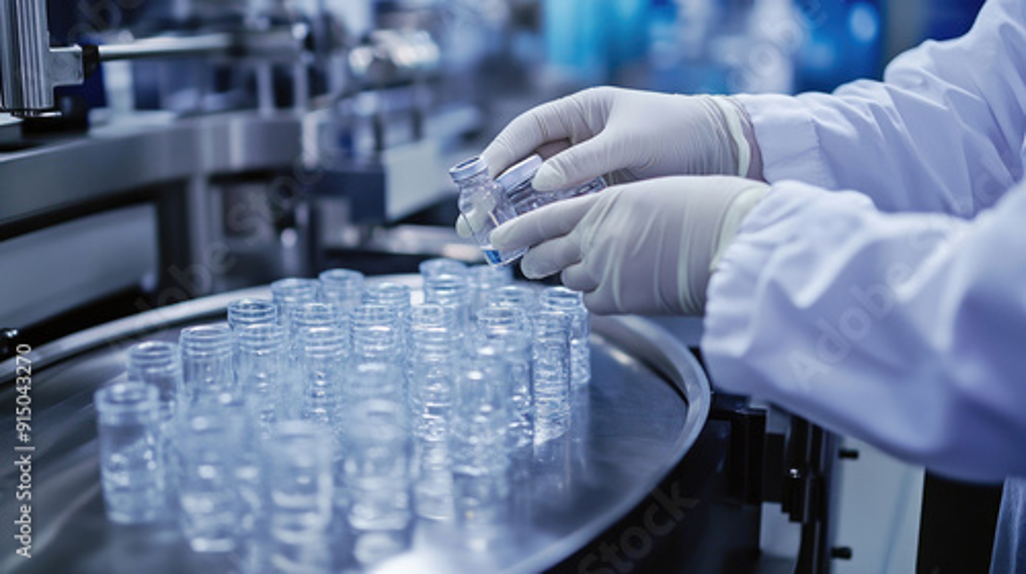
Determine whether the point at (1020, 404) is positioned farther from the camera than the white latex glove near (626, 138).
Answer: nope
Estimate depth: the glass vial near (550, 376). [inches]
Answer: It's roughly 33.9 in from the lens.
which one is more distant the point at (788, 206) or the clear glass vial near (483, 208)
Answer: I think the clear glass vial near (483, 208).
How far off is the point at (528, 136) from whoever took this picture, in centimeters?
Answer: Close to 94.2 cm.
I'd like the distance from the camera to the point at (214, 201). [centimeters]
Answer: The camera is 116.7 cm from the point at (214, 201).
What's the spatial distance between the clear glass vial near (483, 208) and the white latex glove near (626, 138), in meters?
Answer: They're about 0.096 m apart.
